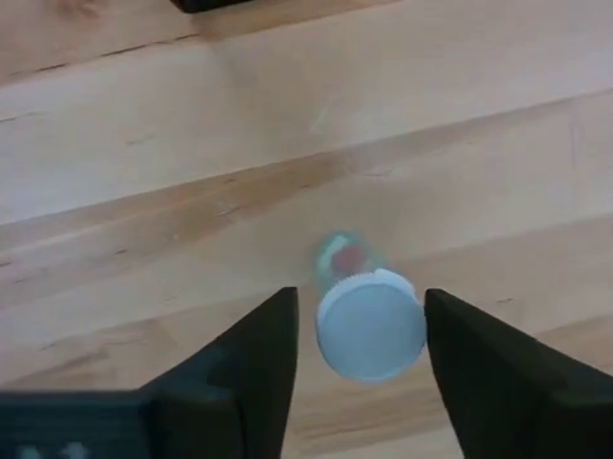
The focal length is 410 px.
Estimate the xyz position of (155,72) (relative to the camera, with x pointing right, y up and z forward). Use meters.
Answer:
(-0.050, 0.052, 0.139)

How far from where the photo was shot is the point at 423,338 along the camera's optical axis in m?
0.096

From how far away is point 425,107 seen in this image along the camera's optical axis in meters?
0.146

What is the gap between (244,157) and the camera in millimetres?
147

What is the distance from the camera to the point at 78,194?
147 mm

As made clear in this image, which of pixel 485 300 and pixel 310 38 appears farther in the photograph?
pixel 485 300

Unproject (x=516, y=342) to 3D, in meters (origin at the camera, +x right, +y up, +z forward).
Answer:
(0.038, -0.020, 0.072)

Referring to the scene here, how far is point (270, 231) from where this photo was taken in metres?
0.153

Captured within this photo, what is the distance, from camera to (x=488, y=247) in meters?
0.160

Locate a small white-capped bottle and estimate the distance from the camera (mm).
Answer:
(369, 325), 95 mm

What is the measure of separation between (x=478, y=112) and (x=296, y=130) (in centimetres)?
6.6

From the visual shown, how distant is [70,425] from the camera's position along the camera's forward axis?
3.6 centimetres

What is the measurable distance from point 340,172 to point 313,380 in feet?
0.280

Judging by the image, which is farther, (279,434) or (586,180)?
(586,180)

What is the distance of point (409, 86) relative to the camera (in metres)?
0.144

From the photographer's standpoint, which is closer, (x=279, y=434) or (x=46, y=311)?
(x=279, y=434)

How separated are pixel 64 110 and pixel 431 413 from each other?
183mm

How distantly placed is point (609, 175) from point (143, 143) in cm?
17.5
